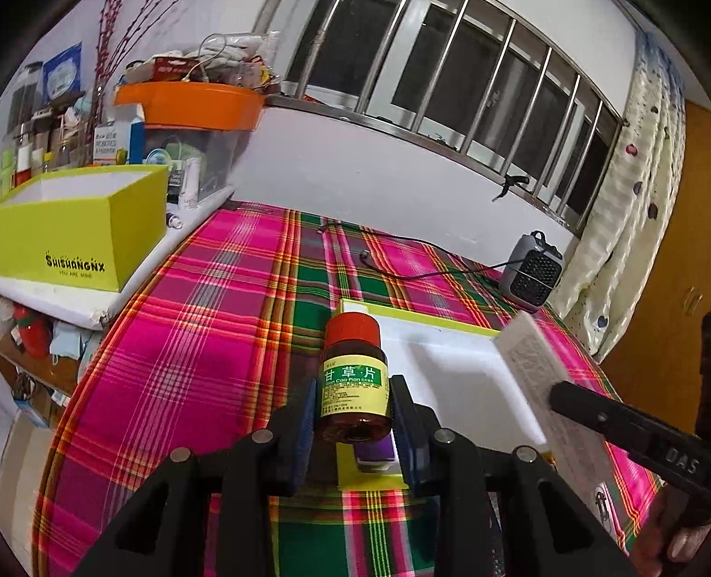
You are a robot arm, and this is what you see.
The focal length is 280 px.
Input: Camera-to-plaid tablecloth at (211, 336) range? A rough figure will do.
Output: Around 20 centimetres.
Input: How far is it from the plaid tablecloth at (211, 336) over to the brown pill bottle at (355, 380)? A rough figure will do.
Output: Around 15 centimetres.
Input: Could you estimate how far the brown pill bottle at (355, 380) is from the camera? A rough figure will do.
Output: Around 10 centimetres.
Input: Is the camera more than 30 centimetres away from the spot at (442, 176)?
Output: Yes.
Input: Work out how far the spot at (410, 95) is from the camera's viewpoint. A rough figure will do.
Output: Around 58 centimetres.
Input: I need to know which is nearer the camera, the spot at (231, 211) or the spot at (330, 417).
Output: The spot at (330, 417).
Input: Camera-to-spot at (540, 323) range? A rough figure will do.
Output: Around 45 centimetres.
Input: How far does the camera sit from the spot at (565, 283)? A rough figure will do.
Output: Around 76 centimetres.
